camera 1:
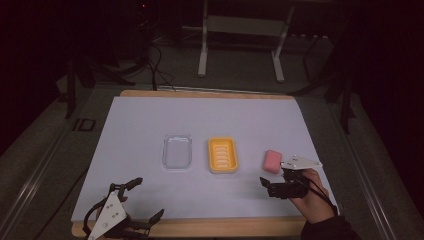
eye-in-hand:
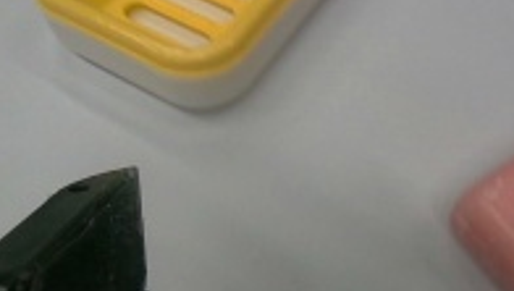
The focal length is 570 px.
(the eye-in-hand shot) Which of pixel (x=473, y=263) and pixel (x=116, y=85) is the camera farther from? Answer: pixel (x=116, y=85)
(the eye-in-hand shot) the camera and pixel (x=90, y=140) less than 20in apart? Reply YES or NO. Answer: YES
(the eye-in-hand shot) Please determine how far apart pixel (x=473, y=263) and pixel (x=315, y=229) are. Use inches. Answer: 2.2
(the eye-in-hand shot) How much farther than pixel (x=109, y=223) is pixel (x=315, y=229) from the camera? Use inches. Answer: 5.1
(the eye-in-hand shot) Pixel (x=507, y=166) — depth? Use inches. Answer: 7.2
